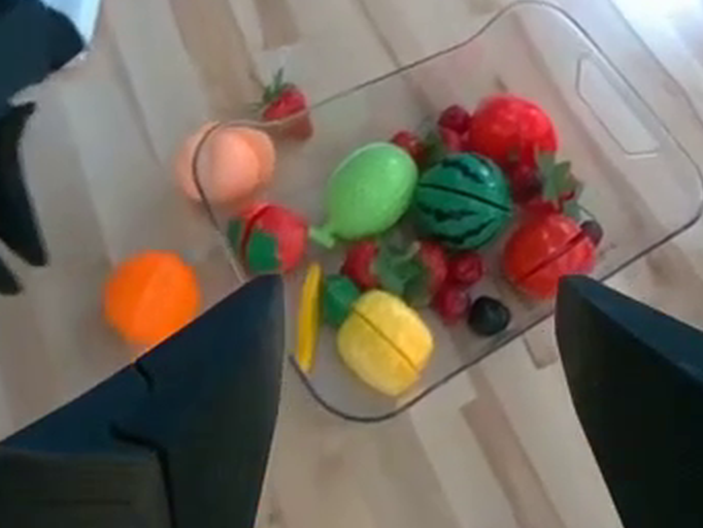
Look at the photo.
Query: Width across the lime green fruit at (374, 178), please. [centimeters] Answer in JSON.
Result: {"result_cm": 5.1}
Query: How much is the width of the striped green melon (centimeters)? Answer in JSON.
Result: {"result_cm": 5.9}
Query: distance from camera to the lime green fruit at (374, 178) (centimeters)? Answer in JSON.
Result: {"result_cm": 41.4}
